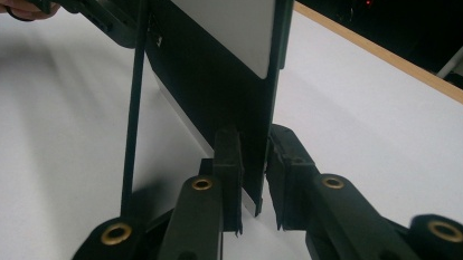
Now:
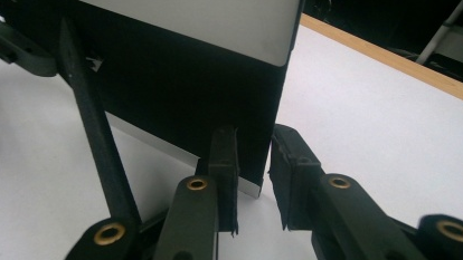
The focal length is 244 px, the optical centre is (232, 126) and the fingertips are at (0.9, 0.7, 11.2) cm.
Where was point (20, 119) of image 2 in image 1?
[98, 84]
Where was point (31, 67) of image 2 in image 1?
[119, 38]
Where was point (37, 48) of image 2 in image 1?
[131, 21]
